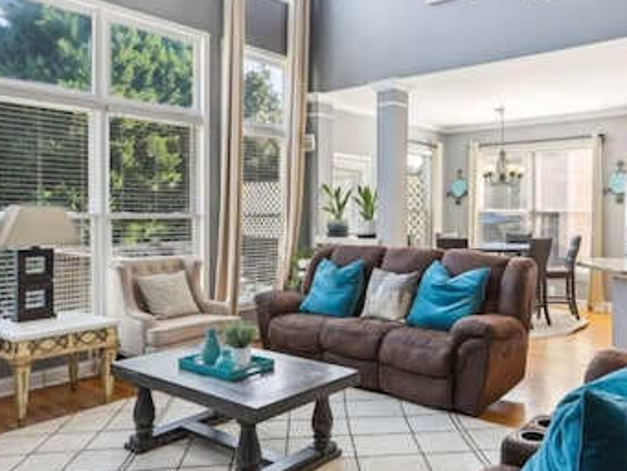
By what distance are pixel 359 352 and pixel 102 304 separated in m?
2.30

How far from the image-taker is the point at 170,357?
338cm

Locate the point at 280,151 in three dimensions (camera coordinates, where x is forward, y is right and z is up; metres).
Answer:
(6.47, -0.34, 0.93)

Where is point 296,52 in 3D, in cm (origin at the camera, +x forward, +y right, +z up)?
(630, -16, 199)

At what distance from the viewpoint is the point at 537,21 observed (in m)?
4.67

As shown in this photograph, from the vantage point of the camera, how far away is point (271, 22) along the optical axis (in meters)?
6.24

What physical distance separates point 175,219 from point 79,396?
181 centimetres

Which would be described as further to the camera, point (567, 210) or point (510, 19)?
point (567, 210)

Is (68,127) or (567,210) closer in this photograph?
(68,127)

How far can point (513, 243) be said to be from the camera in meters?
7.49

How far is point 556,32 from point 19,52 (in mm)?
4156

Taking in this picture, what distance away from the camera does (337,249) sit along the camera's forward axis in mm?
5002

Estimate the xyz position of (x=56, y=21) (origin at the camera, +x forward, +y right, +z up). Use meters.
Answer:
(4.72, -1.96, 1.66)

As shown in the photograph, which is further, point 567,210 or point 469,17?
point 567,210

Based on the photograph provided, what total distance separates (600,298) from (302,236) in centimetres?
400

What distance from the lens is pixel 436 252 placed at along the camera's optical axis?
4.38 meters

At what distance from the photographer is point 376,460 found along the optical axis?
301cm

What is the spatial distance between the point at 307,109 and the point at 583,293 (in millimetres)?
4474

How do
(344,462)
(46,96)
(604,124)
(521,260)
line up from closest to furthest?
1. (344,462)
2. (521,260)
3. (46,96)
4. (604,124)

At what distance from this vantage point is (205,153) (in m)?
5.65

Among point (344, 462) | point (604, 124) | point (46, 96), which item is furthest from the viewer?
point (604, 124)

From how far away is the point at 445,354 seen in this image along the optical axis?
11.8ft

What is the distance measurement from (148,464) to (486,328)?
1980 millimetres
